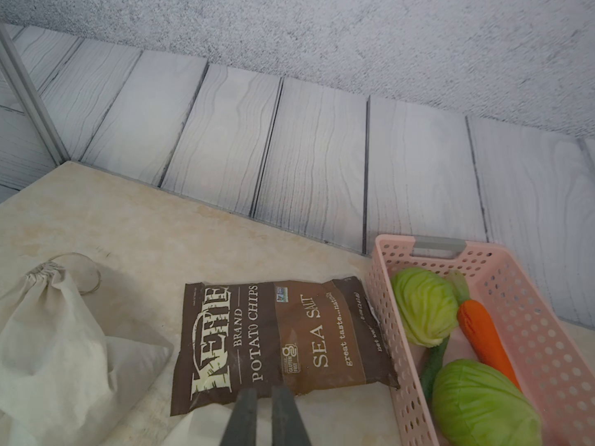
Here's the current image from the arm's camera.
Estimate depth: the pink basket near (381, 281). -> 15.9 inches
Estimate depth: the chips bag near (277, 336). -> 13.4 inches
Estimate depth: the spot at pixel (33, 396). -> 7.9 inches
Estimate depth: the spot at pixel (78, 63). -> 24.2 inches
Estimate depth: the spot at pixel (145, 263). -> 16.7 inches
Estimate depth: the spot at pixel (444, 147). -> 23.8 inches
